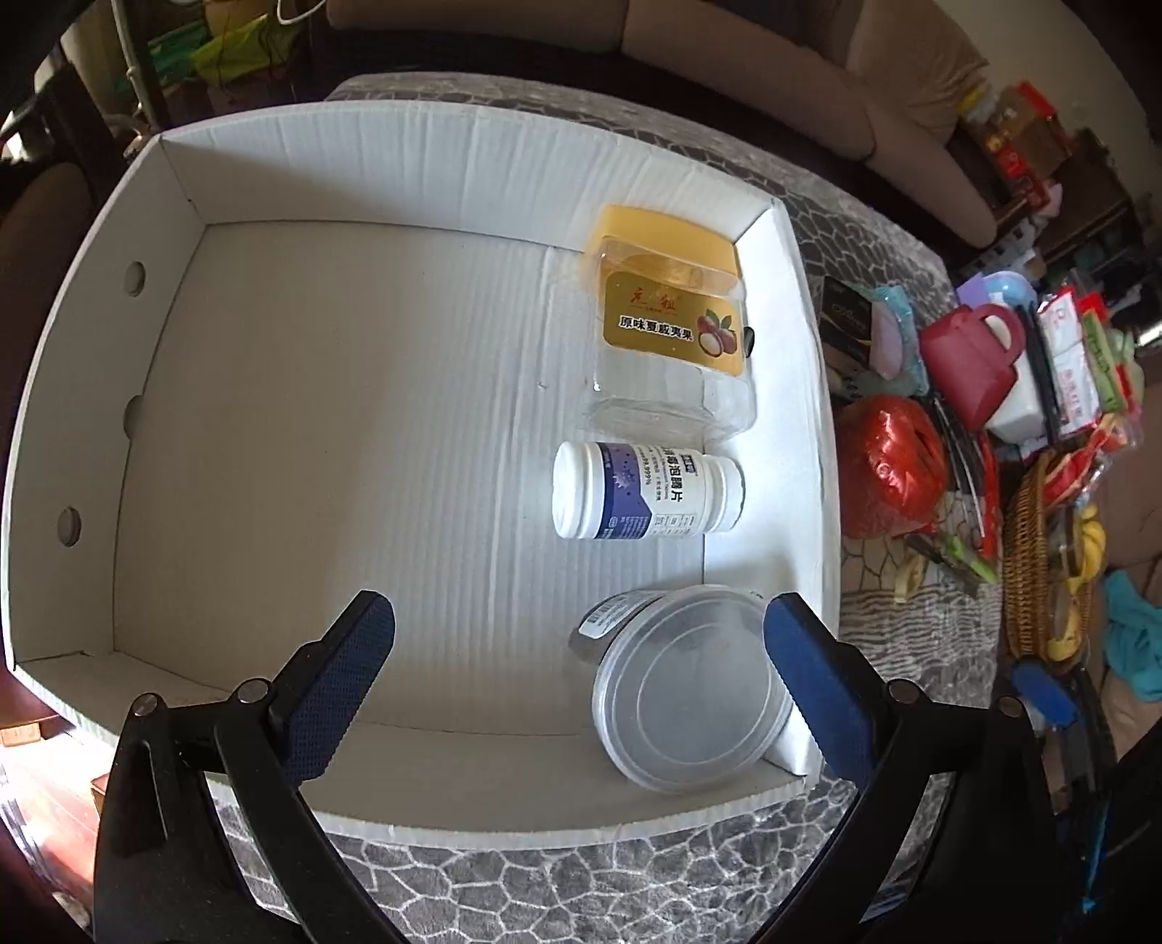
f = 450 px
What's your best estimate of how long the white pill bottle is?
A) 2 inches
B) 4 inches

B) 4 inches

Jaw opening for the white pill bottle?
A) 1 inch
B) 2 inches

B) 2 inches

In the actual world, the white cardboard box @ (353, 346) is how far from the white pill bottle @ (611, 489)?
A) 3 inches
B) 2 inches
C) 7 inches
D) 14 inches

C) 7 inches

